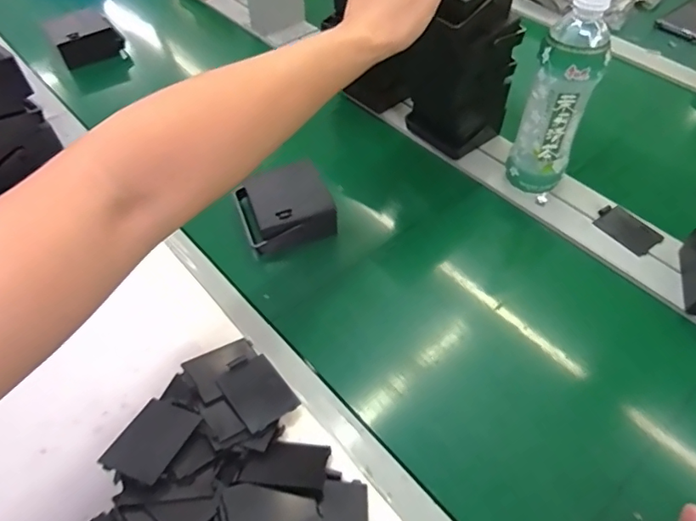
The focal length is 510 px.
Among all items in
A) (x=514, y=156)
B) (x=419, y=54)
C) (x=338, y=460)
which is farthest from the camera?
(x=419, y=54)

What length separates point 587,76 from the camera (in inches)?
18.16

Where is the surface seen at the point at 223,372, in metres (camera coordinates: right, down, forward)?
(-0.104, 0.095, 0.433)

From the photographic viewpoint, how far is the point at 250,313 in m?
0.49

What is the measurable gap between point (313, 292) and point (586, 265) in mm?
356

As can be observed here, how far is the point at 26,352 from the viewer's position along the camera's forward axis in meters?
0.27

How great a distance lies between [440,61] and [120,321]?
0.49 m

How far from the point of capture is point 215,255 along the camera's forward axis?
1.687 feet

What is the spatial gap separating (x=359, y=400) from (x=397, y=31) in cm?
33.4

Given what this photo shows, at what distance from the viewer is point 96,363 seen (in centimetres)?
44.8

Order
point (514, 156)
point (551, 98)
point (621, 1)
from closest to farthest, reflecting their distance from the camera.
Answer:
point (551, 98) < point (514, 156) < point (621, 1)

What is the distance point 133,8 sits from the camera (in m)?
1.58

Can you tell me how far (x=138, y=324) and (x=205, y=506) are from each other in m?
0.18

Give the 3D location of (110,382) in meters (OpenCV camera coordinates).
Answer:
(-0.202, 0.104, 0.444)

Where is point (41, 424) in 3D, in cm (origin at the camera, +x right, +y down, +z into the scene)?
(-24.6, 13.2, 42.0)

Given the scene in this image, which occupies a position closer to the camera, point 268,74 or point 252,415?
point 268,74

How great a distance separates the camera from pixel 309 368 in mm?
453

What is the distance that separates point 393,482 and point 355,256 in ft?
0.76

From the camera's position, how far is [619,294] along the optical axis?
609 mm

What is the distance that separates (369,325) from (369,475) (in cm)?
16.6

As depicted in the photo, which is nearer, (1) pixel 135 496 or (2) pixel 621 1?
(1) pixel 135 496

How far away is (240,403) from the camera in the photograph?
0.41 meters

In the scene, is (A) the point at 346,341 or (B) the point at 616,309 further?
(B) the point at 616,309
